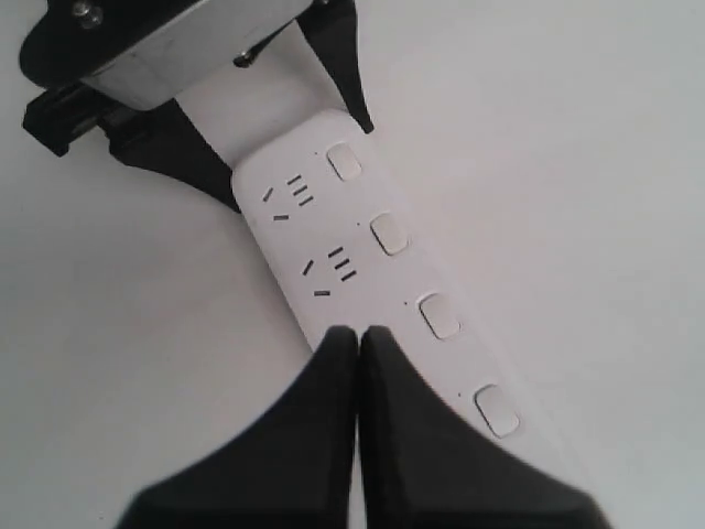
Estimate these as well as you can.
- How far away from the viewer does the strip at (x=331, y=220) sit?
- around 24.6 cm
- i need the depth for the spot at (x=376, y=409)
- around 8.3 cm
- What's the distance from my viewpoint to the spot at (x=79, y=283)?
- around 29.3 cm
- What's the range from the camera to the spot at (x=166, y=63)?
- around 15.5 cm
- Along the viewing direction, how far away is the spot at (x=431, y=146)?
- around 28.5 cm
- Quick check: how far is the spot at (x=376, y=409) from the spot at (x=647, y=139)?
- around 24.3 cm
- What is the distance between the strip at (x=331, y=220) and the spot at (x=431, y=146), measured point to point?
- around 7.6 cm
